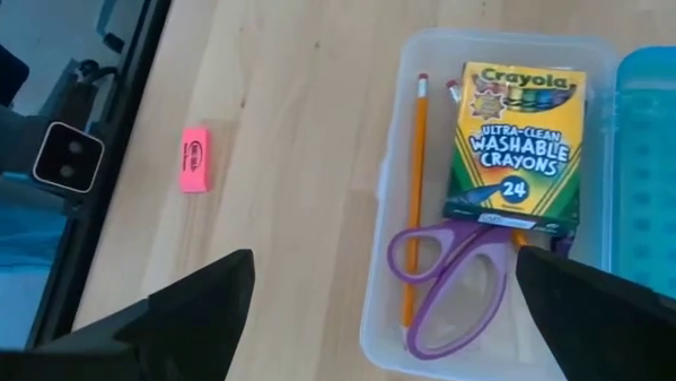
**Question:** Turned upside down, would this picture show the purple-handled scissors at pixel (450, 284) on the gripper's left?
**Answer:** yes

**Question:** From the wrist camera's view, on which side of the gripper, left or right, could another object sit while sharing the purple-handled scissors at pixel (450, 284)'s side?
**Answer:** right

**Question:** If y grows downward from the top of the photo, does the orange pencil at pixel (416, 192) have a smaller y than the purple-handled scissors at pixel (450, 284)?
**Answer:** yes

